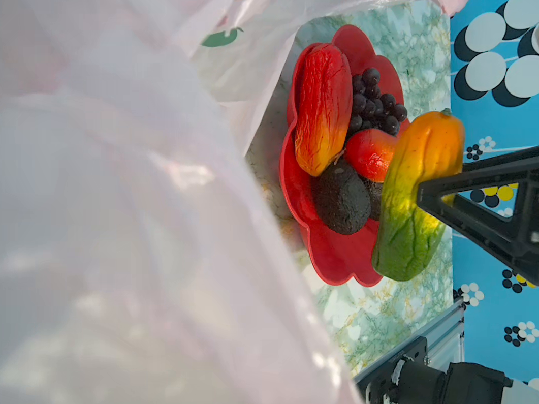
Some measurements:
Input: Is the red-yellow-green fruit at <324, 81> small enough across to fit a 2.9 cm opening? Yes or no?
Output: No.
Input: Which one is deeper in the image, the red-yellow-green fruit at <324, 81> or the red flower-shaped plate? Answer in a sentence.
Output: The more distant is the red flower-shaped plate.
